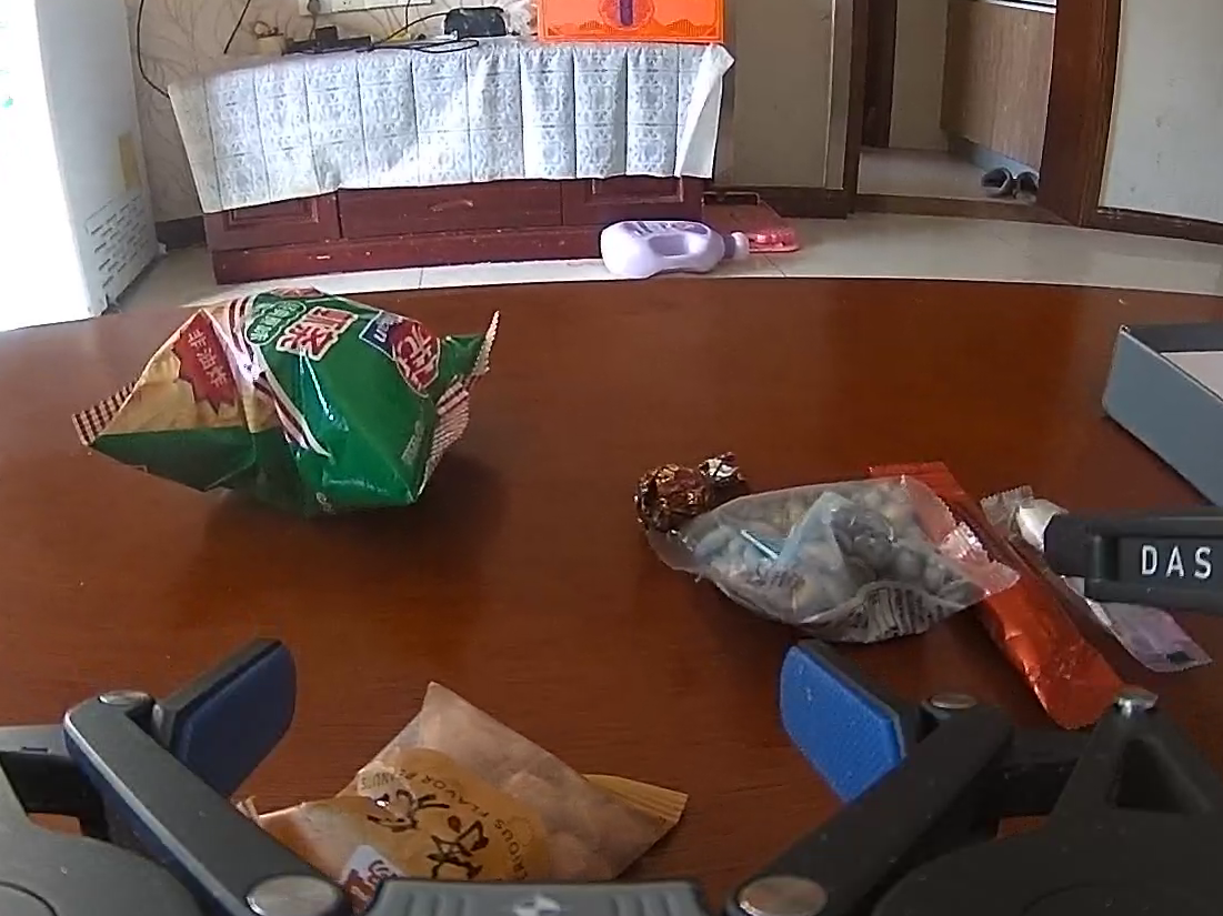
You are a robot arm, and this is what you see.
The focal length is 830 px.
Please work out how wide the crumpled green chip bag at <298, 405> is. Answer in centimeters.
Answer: 7.5 centimeters
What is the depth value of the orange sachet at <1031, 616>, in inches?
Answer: 8.0 inches
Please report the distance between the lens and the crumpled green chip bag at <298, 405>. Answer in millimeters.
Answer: 254 millimeters
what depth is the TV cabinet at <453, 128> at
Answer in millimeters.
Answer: 1748 millimeters
